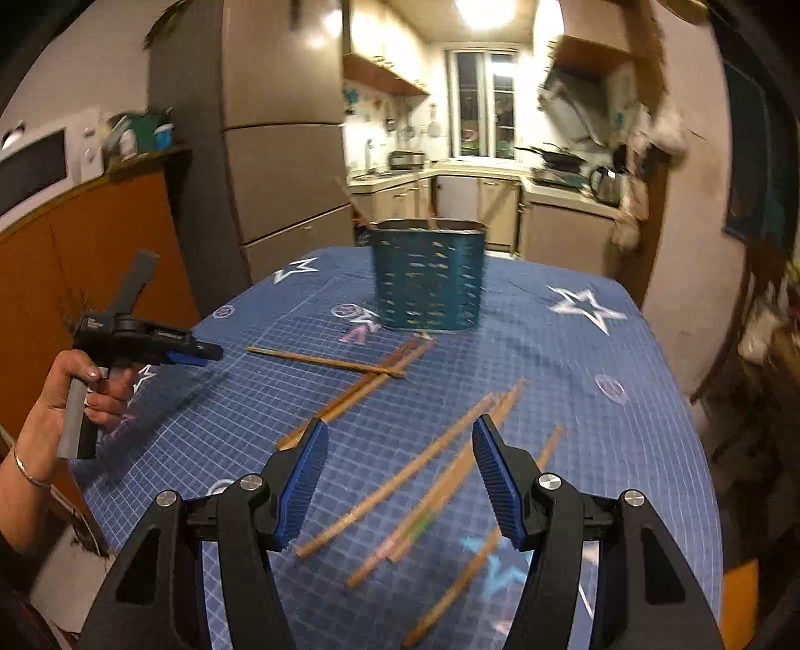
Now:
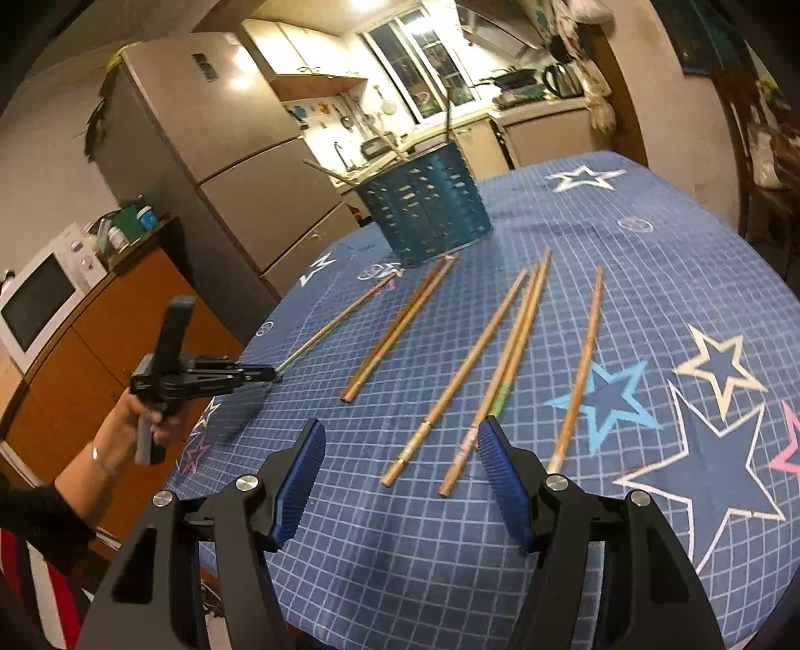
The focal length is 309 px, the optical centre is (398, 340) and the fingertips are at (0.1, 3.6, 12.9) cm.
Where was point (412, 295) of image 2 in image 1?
[377, 364]
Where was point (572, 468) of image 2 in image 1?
[463, 603]
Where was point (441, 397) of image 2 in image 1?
[372, 496]
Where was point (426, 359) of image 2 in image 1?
[368, 446]
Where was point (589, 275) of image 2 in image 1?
[546, 427]
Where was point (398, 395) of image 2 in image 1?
[330, 472]
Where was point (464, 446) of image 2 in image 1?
[378, 552]
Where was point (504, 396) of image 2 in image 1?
[428, 522]
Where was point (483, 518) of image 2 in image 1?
[375, 617]
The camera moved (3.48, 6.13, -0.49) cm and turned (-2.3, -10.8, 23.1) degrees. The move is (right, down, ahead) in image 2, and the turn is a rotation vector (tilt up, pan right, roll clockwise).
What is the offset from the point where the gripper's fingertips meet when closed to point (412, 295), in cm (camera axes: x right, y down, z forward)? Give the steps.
In image 1: (377, 364)
Lens distortion: small
Corrected for the turn = (377, 364) rotated by (2.3, 10.8, -23.1) degrees = (443, 347)
Disparity in y = 347 − 295 = 52 px
Pixels from centre = 347 − 340 = 7 px
Depth = (focal length × move down − pixels from centre × move ahead) / disparity = (309 × 6.13 − 7 × (-0.49)) / 52 = (1894.17 − (-3.43)) / 52 = 1897.6 / 52 = 36.5 cm
Right of the camera = (x − centre x) × depth / focal length = (412 − 398) × 36.5 / 309 = 1.7 cm
Down from the camera = (y − centre y) × depth / focal length = (295 − 340) × 36.5 / 309 = -5.3 cm
From the fingertips = (right, down, depth) − fingertips = (1.7, -5.3, 36.5) − (0.1, 3.6, 12.9) = (1.6, -8.9, 23.6) cm
Would the fingertips close on that exact spot? no
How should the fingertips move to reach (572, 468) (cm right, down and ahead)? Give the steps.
In image 1: (463, 603)
Lens distortion: too large to triangulate
Estimated depth ≈ 13.9 cm
Right of the camera ≈ 9.5 cm
Down from the camera ≈ 7.0 cm
From the fingertips = (right, down, depth) − fingertips = (9.5, 7.0, 13.9) − (0.1, 3.6, 12.9) = (9.4, 3.4, 1.0) cm
Would the fingertips close on that exact spot? no
